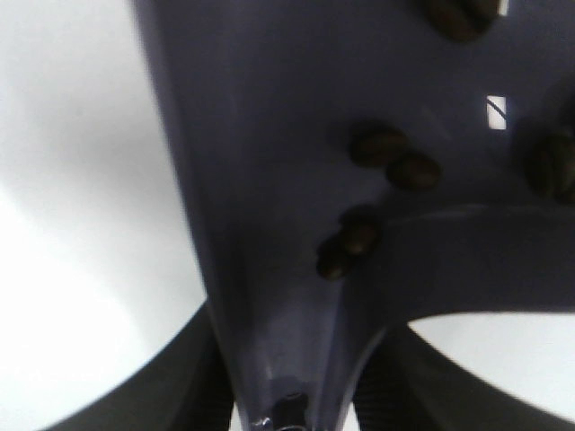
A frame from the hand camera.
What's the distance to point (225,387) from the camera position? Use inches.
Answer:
4.0in.
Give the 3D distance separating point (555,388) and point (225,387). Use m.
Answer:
0.175m.
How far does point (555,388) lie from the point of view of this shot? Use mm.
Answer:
203mm.
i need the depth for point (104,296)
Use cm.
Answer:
17.9cm.
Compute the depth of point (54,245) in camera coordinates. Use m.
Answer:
0.157m.
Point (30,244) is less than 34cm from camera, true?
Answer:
Yes.
